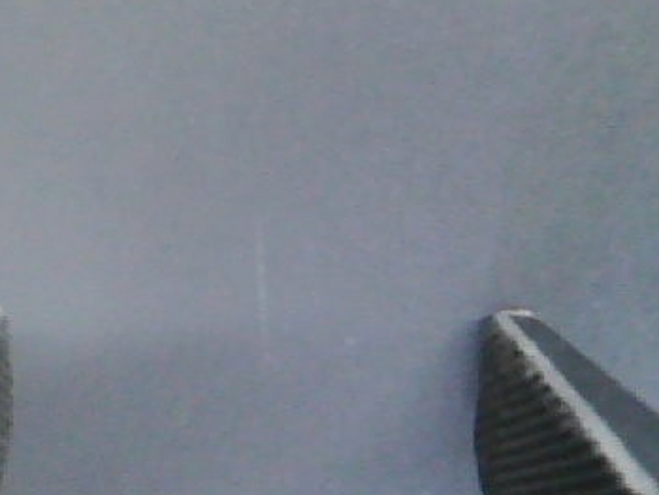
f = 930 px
Q: Estimate the distance between the camera and the surface at (612, 458). Use centimeters. Tell me briefly.
A: Looks like 9 cm.
Q: How much is the distance from the surface at (78, 390) to the surface at (449, 296)? Use centimeters. Tell me briefly.
A: Approximately 5 cm.
Q: What's the distance to the surface at (449, 296) from the camera position? Use centimeters. Tell me briefly.
A: Approximately 12 cm.
Q: What's the z-distance of the surface at (23, 245) from the camera? Use centimeters. Tell me briefly.
A: 12 cm from the camera.
Q: I'd like the distance from the camera to the surface at (78, 390). Use centimeters. Tell me briefly.
A: Close to 13 cm.
